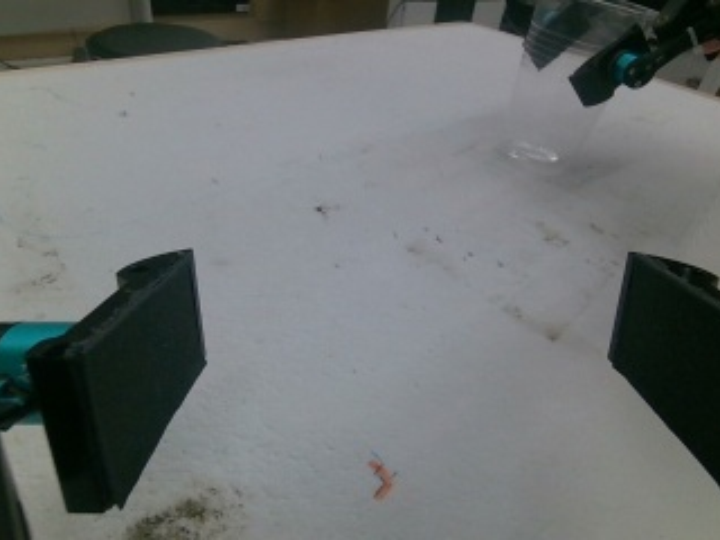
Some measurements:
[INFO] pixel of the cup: <547, 102>
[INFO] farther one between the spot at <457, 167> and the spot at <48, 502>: the spot at <457, 167>
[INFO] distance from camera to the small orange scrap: 134 mm
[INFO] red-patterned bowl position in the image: not visible
